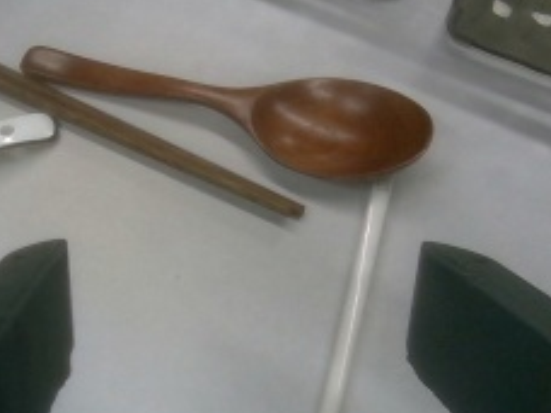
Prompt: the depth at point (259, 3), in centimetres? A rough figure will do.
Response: 25 centimetres

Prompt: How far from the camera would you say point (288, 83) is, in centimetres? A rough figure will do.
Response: 21 centimetres

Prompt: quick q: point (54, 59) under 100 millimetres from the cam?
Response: No

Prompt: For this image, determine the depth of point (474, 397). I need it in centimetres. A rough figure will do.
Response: 9 centimetres

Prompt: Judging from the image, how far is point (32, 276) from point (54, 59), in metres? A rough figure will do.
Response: 0.19 metres

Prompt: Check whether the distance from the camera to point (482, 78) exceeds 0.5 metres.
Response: No

